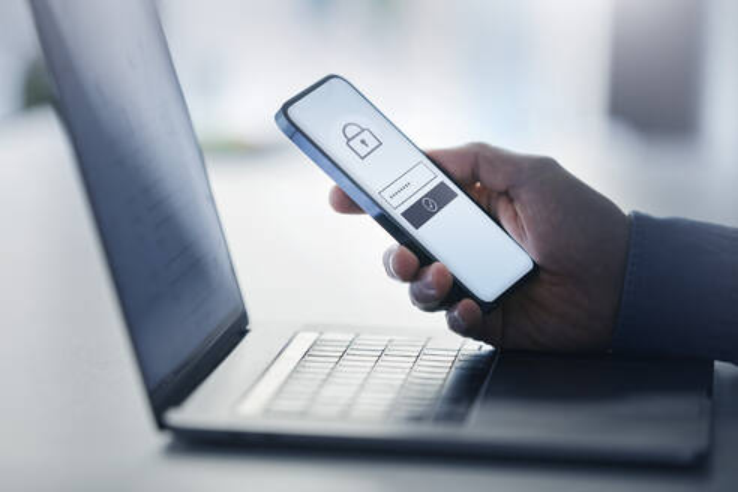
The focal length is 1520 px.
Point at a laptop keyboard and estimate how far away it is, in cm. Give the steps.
Location: (384, 378)
Opposite edges: (276, 390), (489, 369)
Size in the image = √((489 - 276)² + (390 - 369)²) = 214 px
True size ≈ 9.2 cm
Distance = focal length · true size / size in the image = 1520 · 9.2 / 214 = 65.3 cm
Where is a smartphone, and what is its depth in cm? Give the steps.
Location: (404, 189)
Opposite edges: (299, 93), (515, 285)
Size in the image = √((515 - 299)² + (285 - 93)²) = 289 px
True size ≈ 14.1 cm
Distance = focal length · true size / size in the image = 1520 · 14.1 / 289 = 74.2 cm
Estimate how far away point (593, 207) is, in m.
0.735
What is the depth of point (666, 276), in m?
0.720
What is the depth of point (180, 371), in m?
0.636
